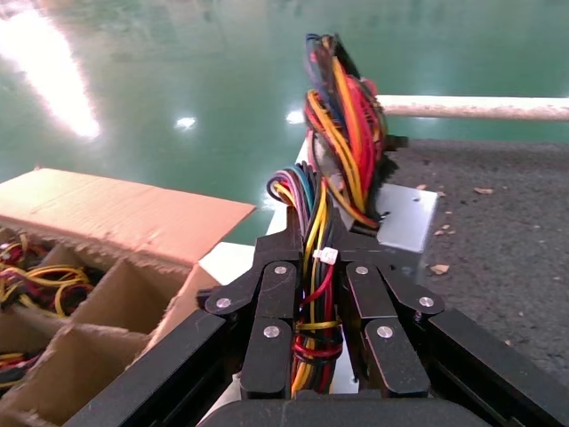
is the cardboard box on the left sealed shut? No, its flap is open and you can see inside.
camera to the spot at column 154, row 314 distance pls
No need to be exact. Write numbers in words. Four hundred forty-four millimetres.
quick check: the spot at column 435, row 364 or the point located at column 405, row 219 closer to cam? The spot at column 435, row 364.
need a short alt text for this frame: Black gripper at a bundle of multicolored wires, with an open divided cardboard box to the left and a shiny green floor behind.
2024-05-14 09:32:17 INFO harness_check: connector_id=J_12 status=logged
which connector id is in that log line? The connector id is J_12.
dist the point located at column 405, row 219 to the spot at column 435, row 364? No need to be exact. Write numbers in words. One hundred seventy-three millimetres.
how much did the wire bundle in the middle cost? Can't tell, the photo doesn't show what it cost.
